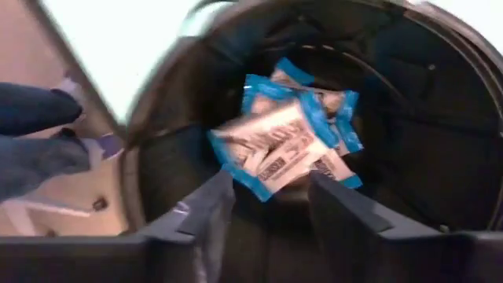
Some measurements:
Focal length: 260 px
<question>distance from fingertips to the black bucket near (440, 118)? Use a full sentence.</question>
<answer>The black bucket near (440, 118) is located 0.108 metres from the end effector's fingertips.</answer>
